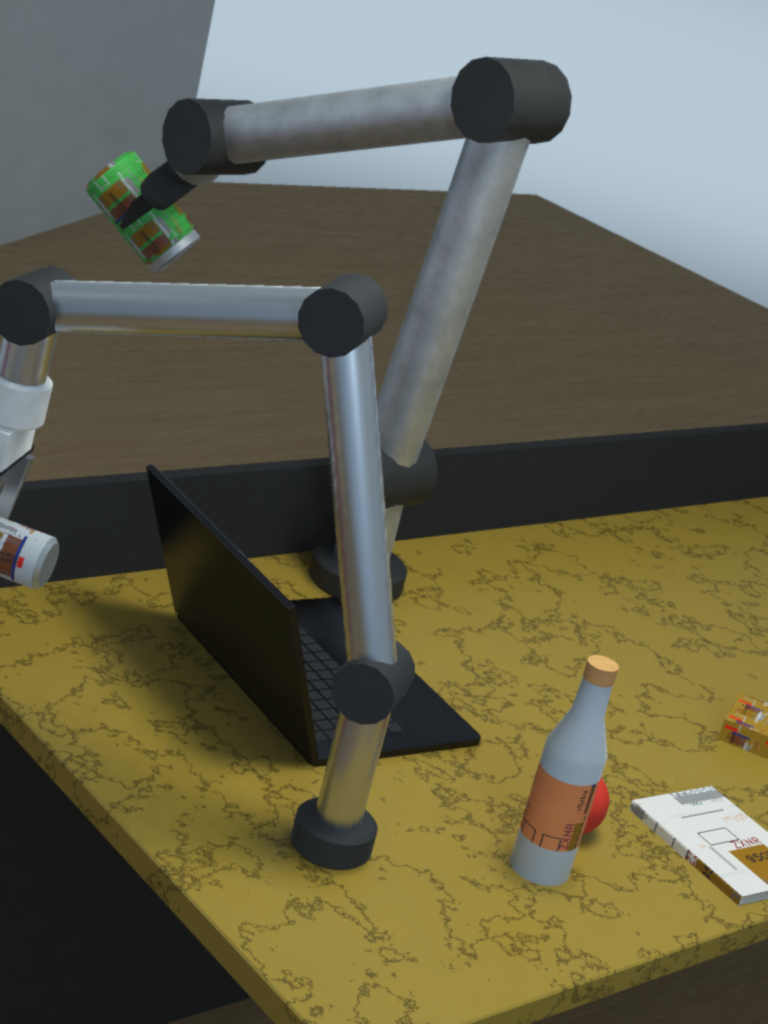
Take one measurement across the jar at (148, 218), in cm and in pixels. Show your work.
Actual span ≈ 14.9 cm
Edges: (106, 166), (178, 255)
Apparent span = sqrt((178 - 106)^2 + (255 - 166)^2) = 114 px
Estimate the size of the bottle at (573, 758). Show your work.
Actual span ≈ 23.7 cm
Edges: (534, 882), (605, 657)
Apparent span = sqrt((605 - 534)^2 + (882 - 657)^2) = 236 px
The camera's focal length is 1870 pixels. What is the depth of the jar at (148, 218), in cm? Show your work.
Distance from the camera = focal length * actual span / apparent span = 1870 * 14.9 / 114 = 244.4 cm
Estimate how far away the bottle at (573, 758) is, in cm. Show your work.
Distance from the camera = focal length * actual span / apparent span = 1870 * 23.7 / 236 = 187.8 cm
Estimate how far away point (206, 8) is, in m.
6.500
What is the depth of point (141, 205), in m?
2.392
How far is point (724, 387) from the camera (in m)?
6.093
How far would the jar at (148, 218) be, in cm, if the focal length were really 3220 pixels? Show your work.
Distance from the camera = focal length * actual span / apparent span = 3220 * 14.9 / 114 = 420.9 cm
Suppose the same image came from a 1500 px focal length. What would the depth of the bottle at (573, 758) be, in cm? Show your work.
Distance from the camera = focal length * actual span / apparent span = 1500 * 23.7 / 236 = 150.6 cm
